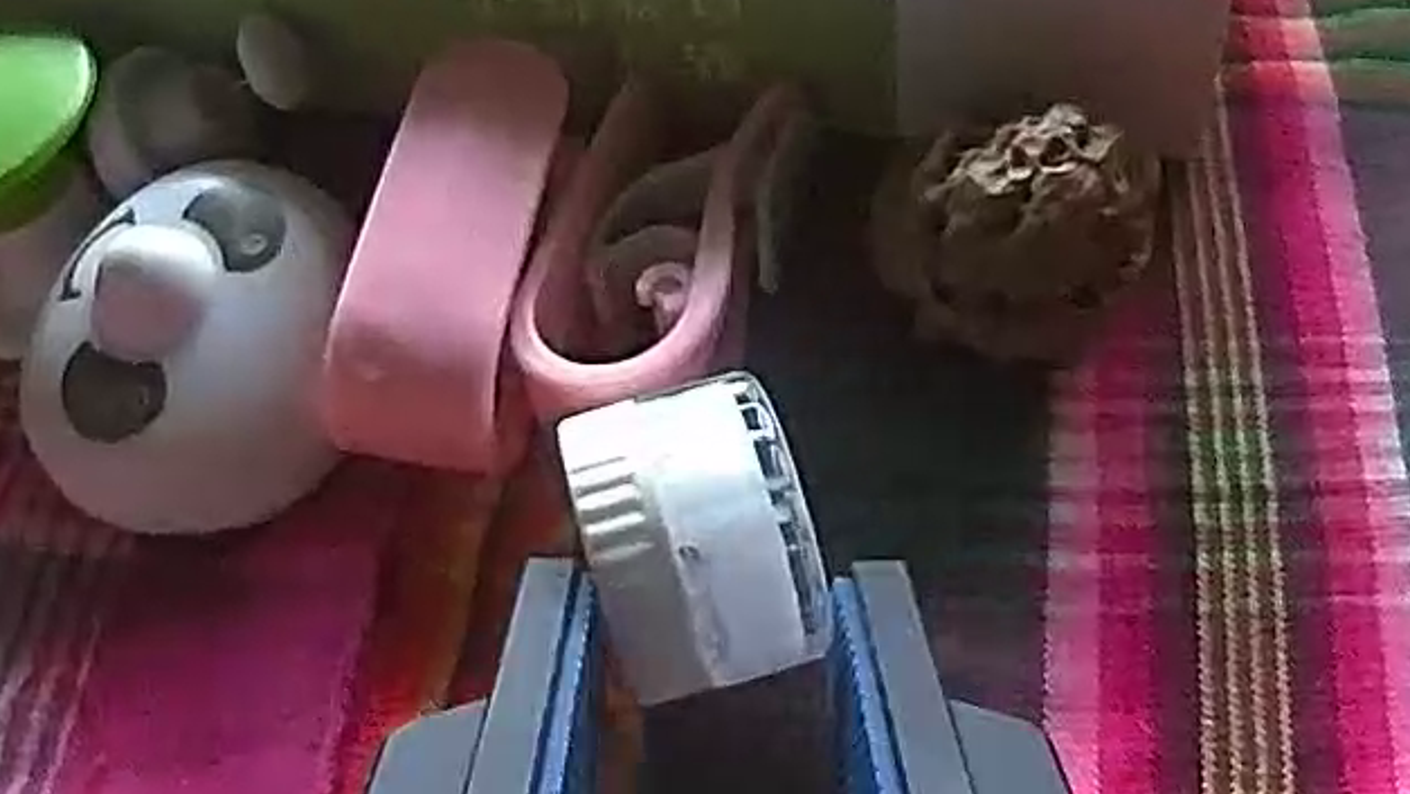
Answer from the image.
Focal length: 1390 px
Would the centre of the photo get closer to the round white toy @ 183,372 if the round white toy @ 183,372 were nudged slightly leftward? no
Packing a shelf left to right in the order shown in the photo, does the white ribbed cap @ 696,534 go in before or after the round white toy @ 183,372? after
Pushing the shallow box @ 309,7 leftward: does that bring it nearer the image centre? no
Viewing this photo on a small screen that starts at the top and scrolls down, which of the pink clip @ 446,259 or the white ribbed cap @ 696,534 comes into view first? the pink clip
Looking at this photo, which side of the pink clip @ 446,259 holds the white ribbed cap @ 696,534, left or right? right
